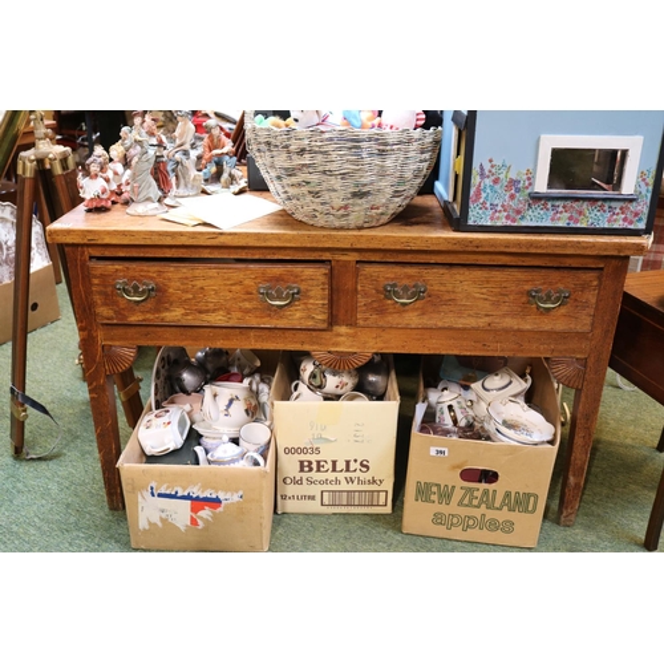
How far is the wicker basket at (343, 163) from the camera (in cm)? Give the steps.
Edge pixels: (245, 137), (438, 153)
True size ≈ 38.3 cm
Size in pixels = √((438 - 245)² + (153 - 137)²) = 194 px
Focal length ≈ 630 px
Depth = focal length · true size / size in pixels = 630 · 38.3 / 194 = 124.4 cm
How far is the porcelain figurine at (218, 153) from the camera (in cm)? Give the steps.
Edge pixels: (216, 119), (210, 182)
True size ≈ 15.7 cm
Size in pixels = √((216 - 210)² + (182 - 119)²) = 63 px
Depth = focal length · true size / size in pixels = 630 · 15.7 / 63 = 157.0 cm
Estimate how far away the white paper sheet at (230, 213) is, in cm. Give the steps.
Edge pixels: (180, 208), (280, 208)
True size ≈ 22.9 cm
Size in pixels = 280 - 180 = 100 px
Depth = focal length · true size / size in pixels = 630 · 22.9 / 100 = 144.3 cm
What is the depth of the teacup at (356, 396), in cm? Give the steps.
Edge pixels: (339, 398), (369, 398)
True size ≈ 7.7 cm
Size in pixels = 369 - 339 = 30 px
Depth = focal length · true size / size in pixels = 630 · 7.7 / 30 = 161.7 cm
